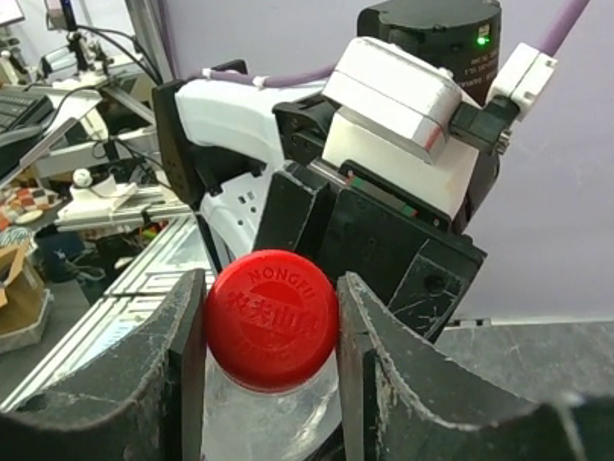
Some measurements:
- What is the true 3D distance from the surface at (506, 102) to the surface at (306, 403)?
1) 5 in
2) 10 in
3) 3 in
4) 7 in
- 1
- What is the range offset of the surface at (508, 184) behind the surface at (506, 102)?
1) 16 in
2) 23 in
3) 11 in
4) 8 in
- 2
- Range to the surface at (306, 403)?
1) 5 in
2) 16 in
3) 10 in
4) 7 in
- 4
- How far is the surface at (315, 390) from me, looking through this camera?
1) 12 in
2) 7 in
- 2
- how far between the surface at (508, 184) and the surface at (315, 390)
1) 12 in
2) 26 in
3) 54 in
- 2
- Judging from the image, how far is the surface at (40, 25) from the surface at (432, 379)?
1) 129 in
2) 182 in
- 2
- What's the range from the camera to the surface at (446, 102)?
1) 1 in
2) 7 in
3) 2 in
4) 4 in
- 2
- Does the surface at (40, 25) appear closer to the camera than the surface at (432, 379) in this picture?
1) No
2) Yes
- 1
